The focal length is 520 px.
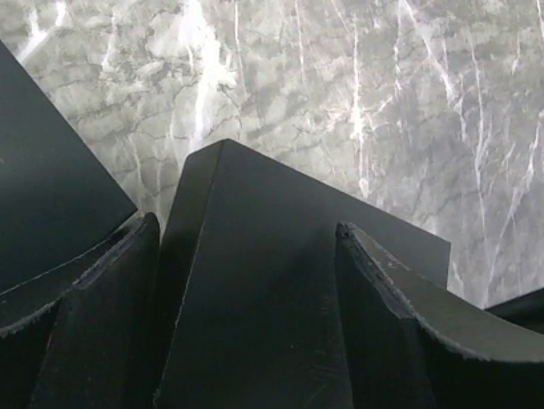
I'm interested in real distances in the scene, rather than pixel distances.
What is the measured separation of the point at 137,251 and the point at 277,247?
0.039 meters

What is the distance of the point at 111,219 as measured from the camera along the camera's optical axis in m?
0.127

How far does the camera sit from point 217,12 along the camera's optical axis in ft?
0.582

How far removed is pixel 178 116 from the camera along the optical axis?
0.165m

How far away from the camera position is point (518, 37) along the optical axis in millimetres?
290

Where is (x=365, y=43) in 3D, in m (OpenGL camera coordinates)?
(0.040, 0.069, -0.218)

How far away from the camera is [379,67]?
222mm

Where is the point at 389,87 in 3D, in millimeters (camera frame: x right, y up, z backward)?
(51, 51, -223)

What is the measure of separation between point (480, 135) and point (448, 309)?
193 millimetres

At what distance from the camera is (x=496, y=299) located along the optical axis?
24.6cm

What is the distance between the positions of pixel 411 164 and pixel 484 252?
5.9cm

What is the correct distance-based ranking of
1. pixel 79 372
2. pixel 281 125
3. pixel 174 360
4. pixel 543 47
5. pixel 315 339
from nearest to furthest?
pixel 79 372 < pixel 174 360 < pixel 315 339 < pixel 281 125 < pixel 543 47

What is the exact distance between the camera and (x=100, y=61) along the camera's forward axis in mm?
152

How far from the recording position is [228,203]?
0.138m

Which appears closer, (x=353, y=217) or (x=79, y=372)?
(x=79, y=372)

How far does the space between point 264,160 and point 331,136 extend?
0.199 feet

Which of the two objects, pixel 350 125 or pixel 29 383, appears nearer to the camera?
pixel 29 383

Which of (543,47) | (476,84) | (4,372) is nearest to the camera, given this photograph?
(4,372)

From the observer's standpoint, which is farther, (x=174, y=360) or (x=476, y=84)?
(x=476, y=84)

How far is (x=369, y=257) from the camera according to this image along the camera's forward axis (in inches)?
4.46

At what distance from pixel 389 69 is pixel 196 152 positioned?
0.370 ft

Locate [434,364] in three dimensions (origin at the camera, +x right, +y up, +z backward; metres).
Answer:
(0.019, -0.019, -0.064)

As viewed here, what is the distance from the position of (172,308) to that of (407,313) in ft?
0.220
